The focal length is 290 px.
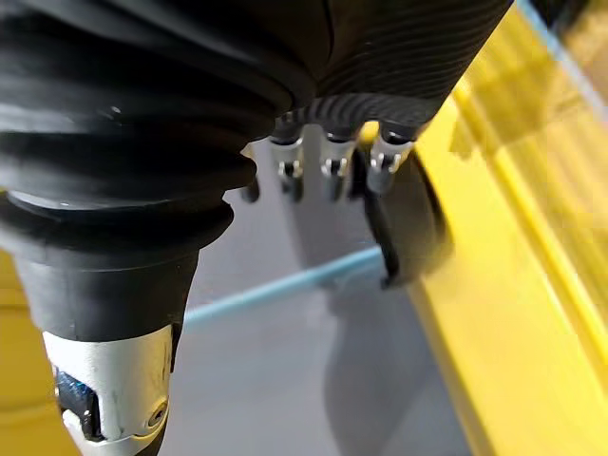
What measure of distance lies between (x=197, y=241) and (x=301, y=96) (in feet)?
0.132

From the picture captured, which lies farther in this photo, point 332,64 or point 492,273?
point 492,273

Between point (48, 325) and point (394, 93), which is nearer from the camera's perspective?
point (48, 325)

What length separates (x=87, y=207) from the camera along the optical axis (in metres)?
0.049

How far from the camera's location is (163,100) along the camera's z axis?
44 millimetres

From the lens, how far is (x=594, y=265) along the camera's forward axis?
0.147m

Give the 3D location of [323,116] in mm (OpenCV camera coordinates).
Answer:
(9, -41, 96)

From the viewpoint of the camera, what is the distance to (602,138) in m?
0.165

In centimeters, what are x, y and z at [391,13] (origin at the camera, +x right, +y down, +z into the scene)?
(1.9, -4.6, 5.8)

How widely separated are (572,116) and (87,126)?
241 millimetres

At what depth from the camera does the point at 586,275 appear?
0.146m

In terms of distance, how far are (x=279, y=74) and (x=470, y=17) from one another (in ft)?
0.147

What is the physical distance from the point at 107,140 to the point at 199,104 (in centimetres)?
1.5

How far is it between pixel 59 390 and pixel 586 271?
0.222m

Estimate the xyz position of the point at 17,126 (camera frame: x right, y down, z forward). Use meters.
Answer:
(-0.042, -0.017, 0.042)

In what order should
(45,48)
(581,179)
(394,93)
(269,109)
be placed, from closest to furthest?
(45,48)
(269,109)
(394,93)
(581,179)

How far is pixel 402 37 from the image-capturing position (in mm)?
63

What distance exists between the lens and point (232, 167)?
2.46 inches

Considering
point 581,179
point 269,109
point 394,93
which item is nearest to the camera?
point 269,109

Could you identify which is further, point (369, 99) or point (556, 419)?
point (556, 419)

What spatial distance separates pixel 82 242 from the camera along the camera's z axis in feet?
0.165

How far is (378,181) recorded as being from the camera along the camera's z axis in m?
0.169

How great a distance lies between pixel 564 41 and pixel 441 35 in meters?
0.217
